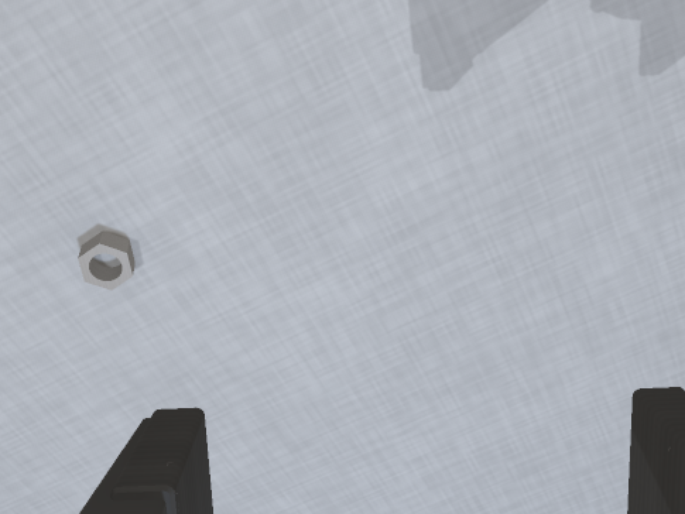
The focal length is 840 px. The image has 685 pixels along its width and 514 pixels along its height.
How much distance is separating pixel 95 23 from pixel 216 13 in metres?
0.04

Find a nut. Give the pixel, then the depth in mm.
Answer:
[106,273], 339 mm

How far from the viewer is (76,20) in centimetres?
29.0

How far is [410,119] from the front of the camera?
1.059 feet

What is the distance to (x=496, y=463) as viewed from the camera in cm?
42.9

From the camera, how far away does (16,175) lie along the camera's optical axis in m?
0.32

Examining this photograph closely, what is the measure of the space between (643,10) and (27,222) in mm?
247

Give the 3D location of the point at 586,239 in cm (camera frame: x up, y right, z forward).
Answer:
(0.8, 10.5, 36.1)

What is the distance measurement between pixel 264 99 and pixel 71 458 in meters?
0.20

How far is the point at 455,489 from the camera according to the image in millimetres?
436

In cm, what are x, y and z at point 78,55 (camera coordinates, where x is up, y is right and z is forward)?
(7.1, -9.3, 29.7)

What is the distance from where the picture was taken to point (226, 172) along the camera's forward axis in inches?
12.86

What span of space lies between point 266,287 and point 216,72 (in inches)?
3.77

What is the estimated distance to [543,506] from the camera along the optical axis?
45.0 cm

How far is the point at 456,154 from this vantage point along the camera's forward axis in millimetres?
333
